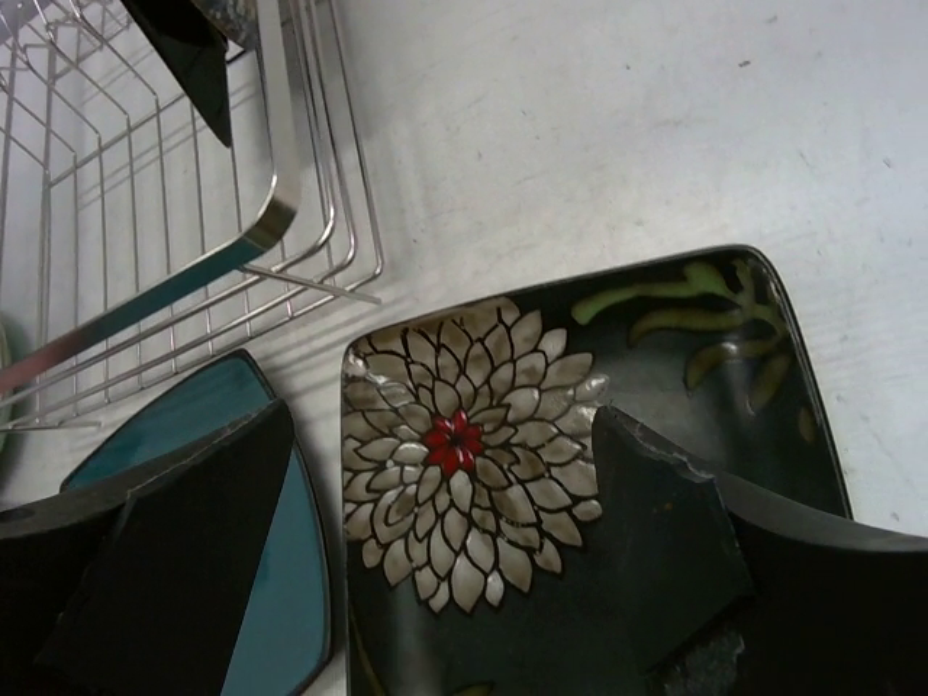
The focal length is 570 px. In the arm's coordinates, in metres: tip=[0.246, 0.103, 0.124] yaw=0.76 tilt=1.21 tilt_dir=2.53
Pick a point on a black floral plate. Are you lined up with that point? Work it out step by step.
Black floral plate: at (479, 532)
Spot straight below the gripper: (560, 455)
Gap right in the picture ≈ -0.037 m
Gap up in the picture ≈ -0.031 m
Picture right, in the arm's axes = (cos(yaw), sin(yaw)) = (cos(0.76), sin(0.76)) = (0.725, 0.689)
Picture up, in the arm's axes = (-sin(yaw), cos(yaw)) = (-0.689, 0.725)
Move = gap right × picture right + gap up × picture up = -0.037 × (0.725, 0.689) + (-0.031) × (-0.689, 0.725) = (-0.005, -0.048) m
Goal = tip + move = (0.246, 0.103) + (-0.005, -0.048) = (0.241, 0.055) m
Length of the move = √((-0.005)² + (-0.048)²) = 0.048 m
Lined up (within 0.02 m)? 0.048 ≥ 0.02, so no
